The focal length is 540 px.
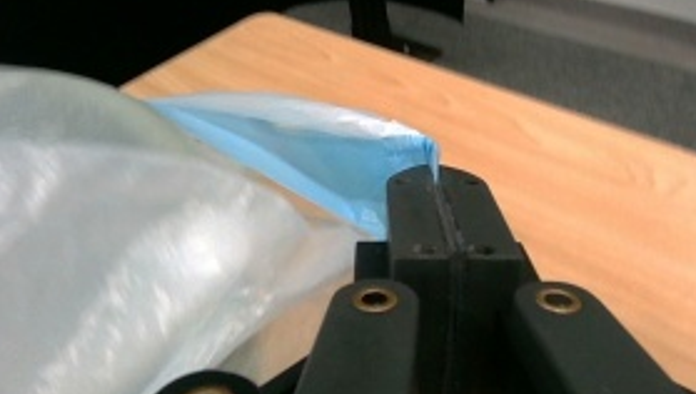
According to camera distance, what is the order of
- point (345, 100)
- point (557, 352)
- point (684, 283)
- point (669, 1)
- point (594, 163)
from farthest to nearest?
point (669, 1)
point (345, 100)
point (594, 163)
point (684, 283)
point (557, 352)

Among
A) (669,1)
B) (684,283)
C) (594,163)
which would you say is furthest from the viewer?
(669,1)

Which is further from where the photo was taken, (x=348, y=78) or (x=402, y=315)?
(x=348, y=78)

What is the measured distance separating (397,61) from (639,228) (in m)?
0.27

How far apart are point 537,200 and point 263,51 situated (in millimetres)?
329

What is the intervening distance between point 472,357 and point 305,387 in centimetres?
3.4

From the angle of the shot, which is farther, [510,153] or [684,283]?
[510,153]

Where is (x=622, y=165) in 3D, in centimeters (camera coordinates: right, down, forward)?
(18.8, -2.1, 35.7)

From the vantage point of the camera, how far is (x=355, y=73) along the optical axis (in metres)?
0.49

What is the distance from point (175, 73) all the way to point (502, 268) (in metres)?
0.52

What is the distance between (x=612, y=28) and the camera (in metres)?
1.60

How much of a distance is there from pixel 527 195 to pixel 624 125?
1112 millimetres

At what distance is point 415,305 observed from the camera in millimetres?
69

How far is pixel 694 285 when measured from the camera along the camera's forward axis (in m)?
0.28

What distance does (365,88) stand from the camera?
1.549ft

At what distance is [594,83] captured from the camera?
56.20 inches

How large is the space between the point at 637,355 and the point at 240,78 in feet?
1.63

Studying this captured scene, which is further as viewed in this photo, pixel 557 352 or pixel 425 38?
pixel 425 38

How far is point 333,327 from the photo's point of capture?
65 mm

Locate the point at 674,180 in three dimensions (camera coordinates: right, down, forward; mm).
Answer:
(214, -11, 340)

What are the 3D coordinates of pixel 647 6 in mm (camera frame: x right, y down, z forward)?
(880, -561, 1513)

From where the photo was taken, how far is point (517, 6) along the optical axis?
5.852 ft

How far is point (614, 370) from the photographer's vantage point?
56 mm
